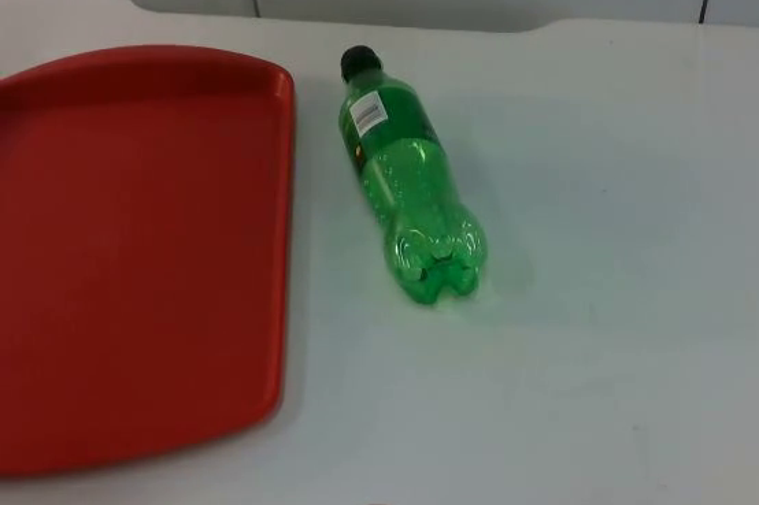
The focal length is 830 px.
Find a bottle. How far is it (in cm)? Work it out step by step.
Position in the image: (433, 237)
Edges: (365, 192), (444, 154)
Apparent size = √((444 − 365)² + (192 − 154)²) = 88 px
Real size ≈ 5.6 cm
Distance from the camera = focal length × real size ÷ apparent size = 830 × 5.6 ÷ 88 = 52.8 cm
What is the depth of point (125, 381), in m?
0.486
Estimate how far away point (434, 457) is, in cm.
44.6
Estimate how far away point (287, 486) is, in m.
0.438
